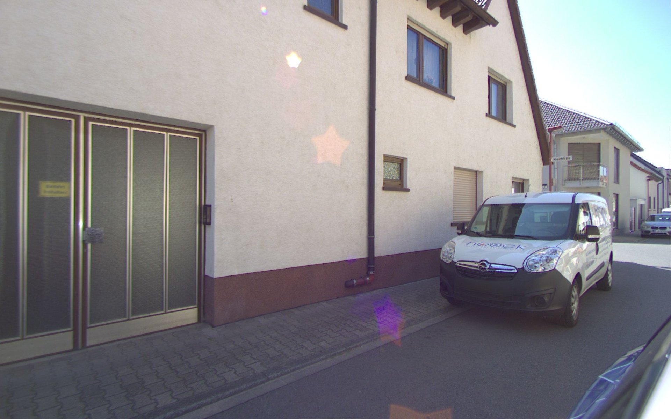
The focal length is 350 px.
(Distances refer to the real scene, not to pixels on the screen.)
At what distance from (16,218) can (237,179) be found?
2.22m

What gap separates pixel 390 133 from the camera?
669 centimetres

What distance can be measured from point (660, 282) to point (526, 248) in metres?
5.26

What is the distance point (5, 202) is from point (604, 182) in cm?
2486

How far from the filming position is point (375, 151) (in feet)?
20.5

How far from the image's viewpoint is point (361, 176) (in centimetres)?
620

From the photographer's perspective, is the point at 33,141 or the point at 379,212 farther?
the point at 379,212

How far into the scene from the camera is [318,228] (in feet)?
18.1

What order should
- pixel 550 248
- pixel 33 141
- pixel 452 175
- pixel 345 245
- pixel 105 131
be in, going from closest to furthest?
1. pixel 33 141
2. pixel 105 131
3. pixel 550 248
4. pixel 345 245
5. pixel 452 175

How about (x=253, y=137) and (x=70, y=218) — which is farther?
(x=253, y=137)

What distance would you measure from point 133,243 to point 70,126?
4.44 ft

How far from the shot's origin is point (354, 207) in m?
6.07

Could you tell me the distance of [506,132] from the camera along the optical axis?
10170mm

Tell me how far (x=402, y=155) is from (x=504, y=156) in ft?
16.0

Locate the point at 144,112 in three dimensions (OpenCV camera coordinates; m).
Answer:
(-2.07, -1.00, 3.85)

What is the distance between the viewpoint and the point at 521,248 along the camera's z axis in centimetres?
453

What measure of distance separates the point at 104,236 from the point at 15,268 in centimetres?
76

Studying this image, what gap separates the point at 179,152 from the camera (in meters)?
4.33

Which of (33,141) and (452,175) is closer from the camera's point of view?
(33,141)

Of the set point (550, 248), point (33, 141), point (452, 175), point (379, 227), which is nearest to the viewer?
point (33, 141)

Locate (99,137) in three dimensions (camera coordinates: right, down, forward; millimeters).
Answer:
(-2541, -718, 3807)

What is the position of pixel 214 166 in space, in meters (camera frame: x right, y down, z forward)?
(-1.48, -0.48, 4.40)

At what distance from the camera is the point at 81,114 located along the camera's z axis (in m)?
3.68
